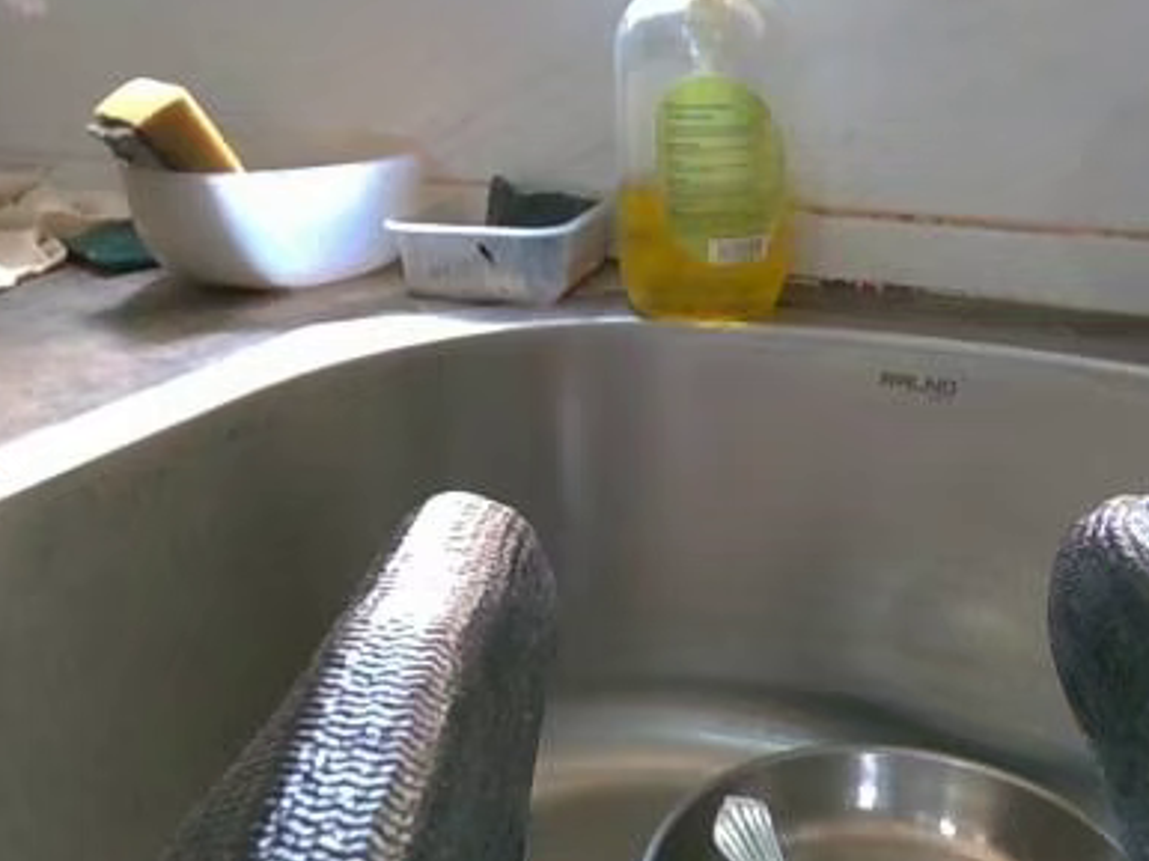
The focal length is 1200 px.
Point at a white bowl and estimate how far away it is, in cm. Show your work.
Location: (305, 227)
Endpoints: (138, 232), (408, 217)
Span in pixels = √((408 - 138)² + (232 - 217)²) = 270 px
Real span ≈ 11.9 cm
Depth = focal length · real span / span in pixels = 1200 · 11.9 / 270 = 52.9 cm
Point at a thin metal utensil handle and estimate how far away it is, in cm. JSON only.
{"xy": [742, 826], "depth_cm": 37.1}
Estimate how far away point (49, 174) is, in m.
0.720
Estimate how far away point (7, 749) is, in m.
0.340
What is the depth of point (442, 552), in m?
0.085
